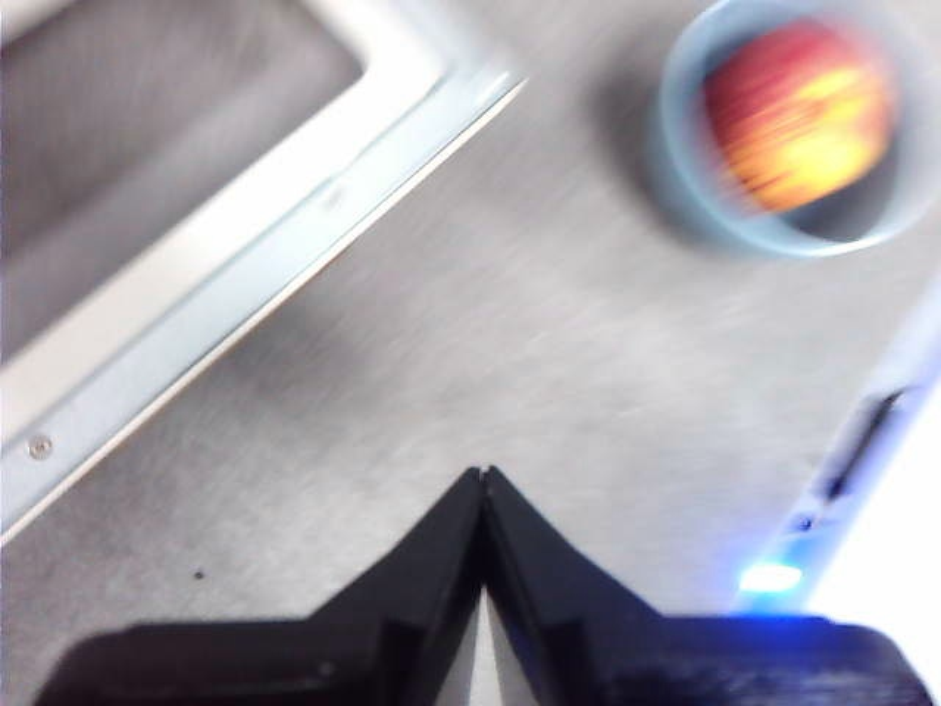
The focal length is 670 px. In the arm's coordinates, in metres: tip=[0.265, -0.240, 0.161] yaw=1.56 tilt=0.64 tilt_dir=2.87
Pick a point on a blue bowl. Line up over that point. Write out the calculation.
Blue bowl: pixel (691, 177)
Where the gripper would land: (410, 523)
Gap right in the image ≈ 0.111 m
Gap up in the image ≈ 0.141 m
Image right, in the arm's axes = (cos(yaw), sin(yaw)) = (cos(1.56), sin(1.56)) = (0.011, 1.000)
Image up, in the arm's axes = (-sin(yaw), cos(yaw)) = (-1.000, 0.011)
Move = gap right × image right + gap up × image up = 0.111 × (0.011, 1.000) + 0.141 × (-1.000, 0.011) = (-0.140, 0.113) m
Goal = tip + move = (0.265, -0.240) + (-0.140, 0.113) = (0.125, -0.127) m
Length of the move = √((-0.140)² + 0.113²) = 0.180 m
Lined up before the move (within 0.02 m)? 0.180 ≥ 0.02, so no
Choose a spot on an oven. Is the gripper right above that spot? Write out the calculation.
Oven: pixel (266, 281)
Where the gripper would land: (410, 523)
Gap right in the image ≈ -0.057 m
Gap up in the image ≈ 0.081 m
Image right, in the arm's axes = (cos(yaw), sin(yaw)) = (cos(1.56), sin(1.56)) = (0.011, 1.000)
Image up, in the arm's axes = (-sin(yaw), cos(yaw)) = (-1.000, 0.011)
Move = gap right × image right + gap up × image up = -0.057 × (0.011, 1.000) + 0.081 × (-1.000, 0.011) = (-0.082, -0.056) m
Goal = tip + move = (0.265, -0.240) + (-0.082, -0.056) = (0.183, -0.296) m
Length of the move = √((-0.082)² + (-0.056)²) = 0.099 m
Lined up (within 0.02 m)? 0.099 ≥ 0.02, so no
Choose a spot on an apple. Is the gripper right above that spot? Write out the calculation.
Apple: pixel (797, 112)
Where the gripper would land: (410, 523)
Gap right in the image ≈ 0.141 m
Gap up in the image ≈ 0.156 m
Image right, in the arm's axes = (cos(yaw), sin(yaw)) = (cos(1.56), sin(1.56)) = (0.011, 1.000)
Image up, in the arm's axes = (-sin(yaw), cos(yaw)) = (-1.000, 0.011)
Move = gap right × image right + gap up × image up = 0.141 × (0.011, 1.000) + 0.156 × (-1.000, 0.011) = (-0.154, 0.143) m
Goal = tip + move = (0.265, -0.240) + (-0.154, 0.143) = (0.111, -0.097) m
Length of the move = √((-0.154)² + 0.143²) = 0.210 m
Lined up (within 0.02 m)? 0.210 ≥ 0.02, so no
